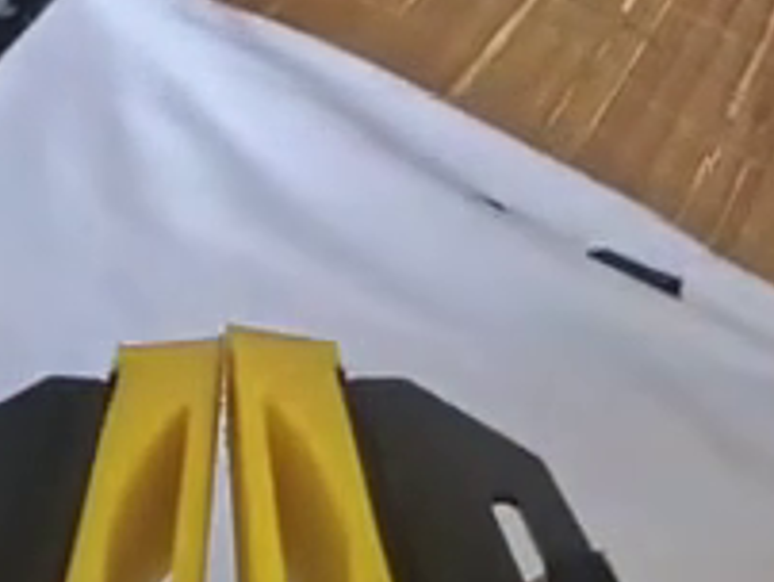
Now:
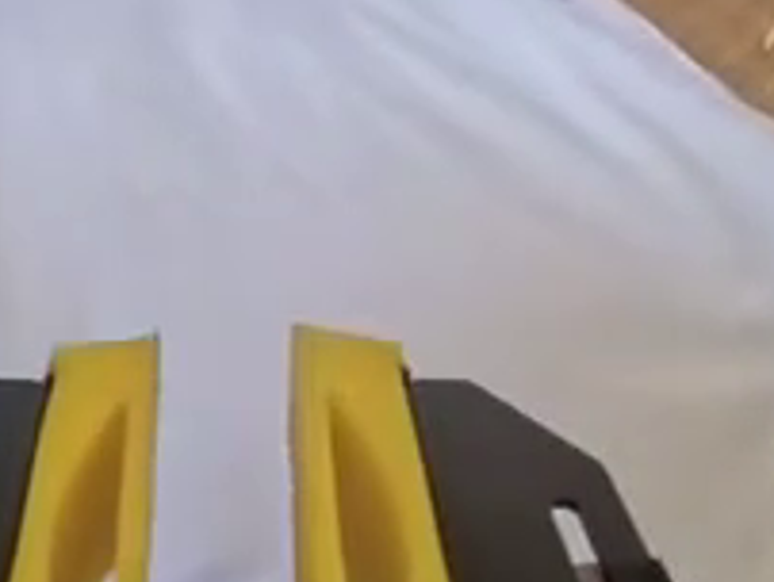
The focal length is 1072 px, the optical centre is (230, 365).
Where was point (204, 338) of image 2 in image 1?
out of view
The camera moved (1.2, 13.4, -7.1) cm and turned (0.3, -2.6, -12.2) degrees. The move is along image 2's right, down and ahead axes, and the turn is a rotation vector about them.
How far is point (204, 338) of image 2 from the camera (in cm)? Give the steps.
Same point in image 1: out of view, so can't triangulate
Estimated depth ≈ 27.8 cm
